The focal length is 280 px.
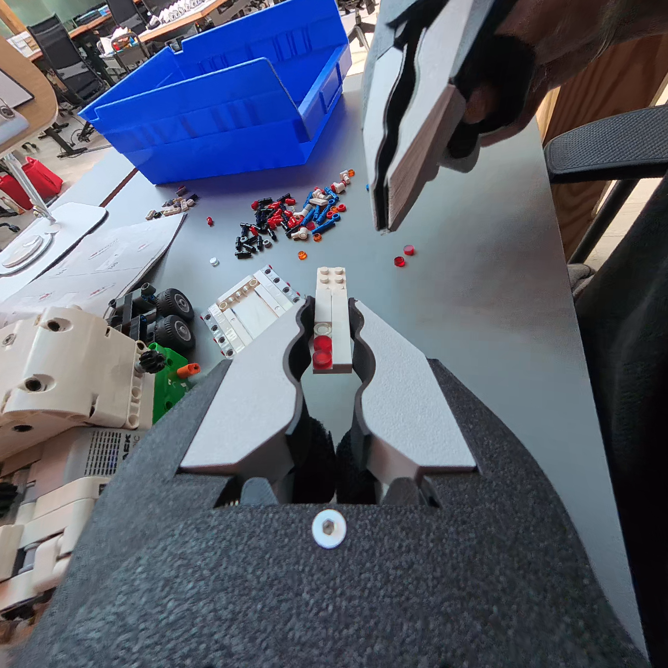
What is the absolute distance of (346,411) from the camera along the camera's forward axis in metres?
0.17

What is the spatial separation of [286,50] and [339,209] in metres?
0.32

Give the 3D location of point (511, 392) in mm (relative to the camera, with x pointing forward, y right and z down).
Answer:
(152, 96, 32)

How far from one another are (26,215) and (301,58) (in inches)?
160.39

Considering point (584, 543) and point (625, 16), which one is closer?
point (584, 543)

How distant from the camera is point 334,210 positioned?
0.897ft

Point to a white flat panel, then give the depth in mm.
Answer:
(249,311), 235 mm

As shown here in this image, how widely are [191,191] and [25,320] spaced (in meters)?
0.32

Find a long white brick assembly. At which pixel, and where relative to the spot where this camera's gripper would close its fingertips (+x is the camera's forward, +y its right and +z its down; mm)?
(340, 314), offset (-23, 3, 5)

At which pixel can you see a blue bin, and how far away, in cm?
[216,108], 30.1 cm

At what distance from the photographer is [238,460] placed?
0.06m

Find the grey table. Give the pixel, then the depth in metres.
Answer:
(470, 325), 0.178 metres

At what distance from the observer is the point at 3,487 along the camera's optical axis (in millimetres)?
109

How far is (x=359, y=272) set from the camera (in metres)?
0.23

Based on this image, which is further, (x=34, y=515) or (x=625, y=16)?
(x=625, y=16)

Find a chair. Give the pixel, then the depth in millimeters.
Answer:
(614, 144), 277 millimeters

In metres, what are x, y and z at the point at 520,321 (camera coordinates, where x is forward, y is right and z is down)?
(0.170, 0.114, -0.007)

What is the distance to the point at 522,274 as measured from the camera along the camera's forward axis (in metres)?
0.19

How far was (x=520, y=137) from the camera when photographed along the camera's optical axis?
258 millimetres

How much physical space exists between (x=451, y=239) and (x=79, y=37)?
5.71 meters

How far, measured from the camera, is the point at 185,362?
205 mm
